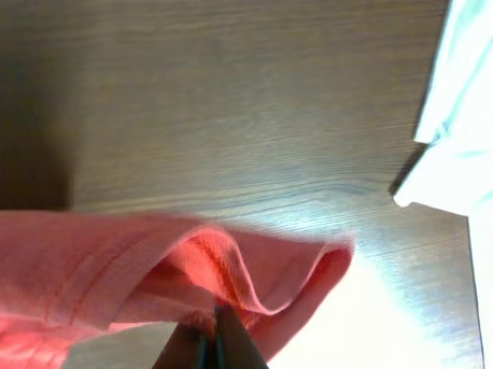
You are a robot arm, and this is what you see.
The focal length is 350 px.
(1) Is the fingertip distance to the white cloth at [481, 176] shorter than 30 cm?
A) No B) Yes
Solution: A
